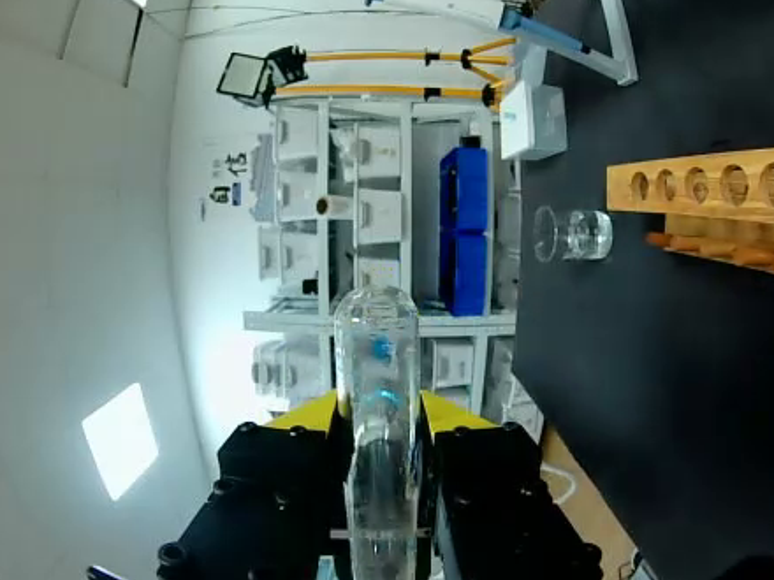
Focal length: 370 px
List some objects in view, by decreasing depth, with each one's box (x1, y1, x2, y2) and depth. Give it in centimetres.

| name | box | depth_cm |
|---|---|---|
| white plastic bin | [276, 336, 327, 406] | 202.6 |
| white plastic bin | [252, 339, 283, 395] | 201.3 |
| white box | [433, 339, 473, 388] | 198.1 |
| white box | [259, 227, 318, 285] | 194.6 |
| white box | [355, 257, 401, 288] | 189.8 |
| white box | [276, 170, 320, 221] | 186.9 |
| blue storage bin | [438, 230, 487, 316] | 179.6 |
| white box | [274, 109, 318, 163] | 178.8 |
| white box | [354, 125, 401, 179] | 177.9 |
| white box | [355, 188, 403, 244] | 176.0 |
| blue storage bin | [440, 146, 489, 234] | 172.6 |
| white box | [500, 81, 568, 160] | 46.9 |
| clear glass beaker | [533, 206, 612, 262] | 37.2 |

